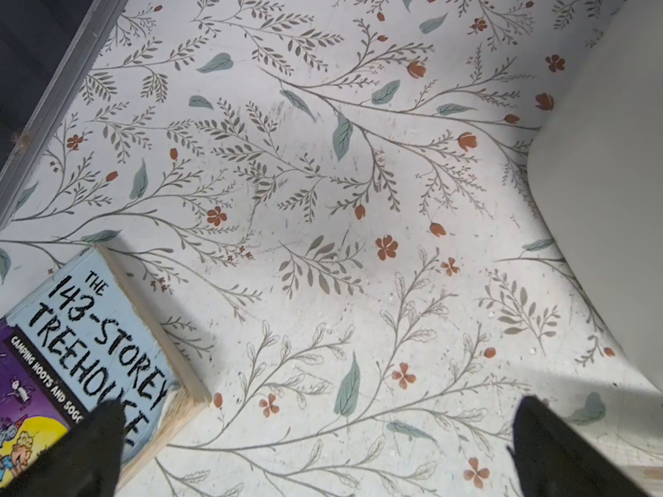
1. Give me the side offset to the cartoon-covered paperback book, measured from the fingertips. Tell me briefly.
Something like 14.3 cm to the left.
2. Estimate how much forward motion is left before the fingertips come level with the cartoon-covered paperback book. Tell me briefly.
11.8 cm in the pointing direction.
